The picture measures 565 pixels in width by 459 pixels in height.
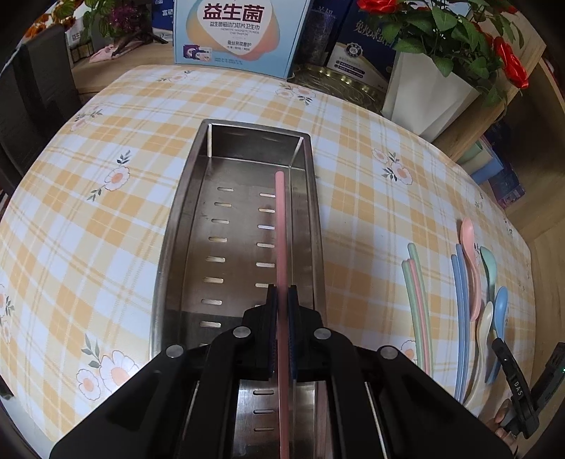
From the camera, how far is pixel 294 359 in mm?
67

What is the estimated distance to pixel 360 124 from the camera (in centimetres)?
29.2

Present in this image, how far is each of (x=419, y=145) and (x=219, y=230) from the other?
358mm

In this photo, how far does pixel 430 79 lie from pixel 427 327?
350 millimetres

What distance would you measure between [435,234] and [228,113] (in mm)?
305

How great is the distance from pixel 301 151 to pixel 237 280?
12.0 centimetres

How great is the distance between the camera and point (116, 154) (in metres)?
0.179

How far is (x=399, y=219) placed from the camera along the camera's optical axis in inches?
8.73

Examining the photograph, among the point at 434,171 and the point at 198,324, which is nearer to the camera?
the point at 198,324

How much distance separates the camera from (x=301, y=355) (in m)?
0.068

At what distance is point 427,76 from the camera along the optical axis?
21.3cm

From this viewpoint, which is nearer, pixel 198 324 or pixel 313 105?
pixel 198 324

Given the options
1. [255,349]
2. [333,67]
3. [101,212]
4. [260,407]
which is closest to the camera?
[255,349]

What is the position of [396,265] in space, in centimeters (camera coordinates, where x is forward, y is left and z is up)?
(19.4, -11.5, -3.1)

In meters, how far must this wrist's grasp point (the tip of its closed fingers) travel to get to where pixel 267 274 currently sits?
0.034

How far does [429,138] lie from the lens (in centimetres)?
32.3

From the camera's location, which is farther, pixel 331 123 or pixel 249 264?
pixel 331 123

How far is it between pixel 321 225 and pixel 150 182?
0.165 m

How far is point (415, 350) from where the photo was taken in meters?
0.158

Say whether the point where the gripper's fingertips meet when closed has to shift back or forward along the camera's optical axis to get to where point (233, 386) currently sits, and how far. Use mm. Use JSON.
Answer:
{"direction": "back", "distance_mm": 79}

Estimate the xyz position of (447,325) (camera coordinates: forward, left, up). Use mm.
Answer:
(177, -189, -103)

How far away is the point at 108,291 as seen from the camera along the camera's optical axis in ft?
0.411

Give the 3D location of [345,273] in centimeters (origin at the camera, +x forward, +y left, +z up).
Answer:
(17.8, -5.5, -3.3)

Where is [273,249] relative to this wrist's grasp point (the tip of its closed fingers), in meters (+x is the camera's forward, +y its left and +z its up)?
(0.042, 0.006, 0.023)

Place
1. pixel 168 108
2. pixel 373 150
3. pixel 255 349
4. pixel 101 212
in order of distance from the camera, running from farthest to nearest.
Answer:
1. pixel 373 150
2. pixel 168 108
3. pixel 101 212
4. pixel 255 349

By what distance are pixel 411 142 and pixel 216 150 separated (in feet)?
1.040

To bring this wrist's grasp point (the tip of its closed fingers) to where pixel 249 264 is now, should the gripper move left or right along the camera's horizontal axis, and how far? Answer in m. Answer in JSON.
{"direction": "left", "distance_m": 0.024}
